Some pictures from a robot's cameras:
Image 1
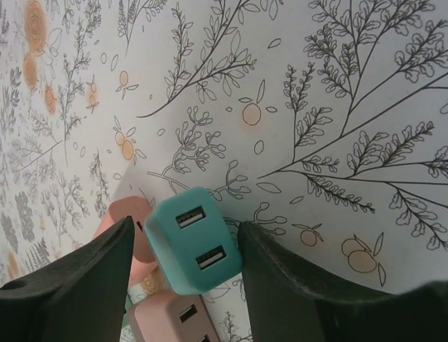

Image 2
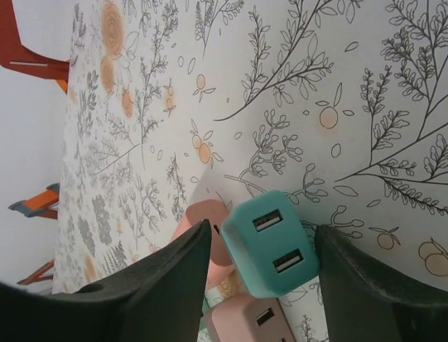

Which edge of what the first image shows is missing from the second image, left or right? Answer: right
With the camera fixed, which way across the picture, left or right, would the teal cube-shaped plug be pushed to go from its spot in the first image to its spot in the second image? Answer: right
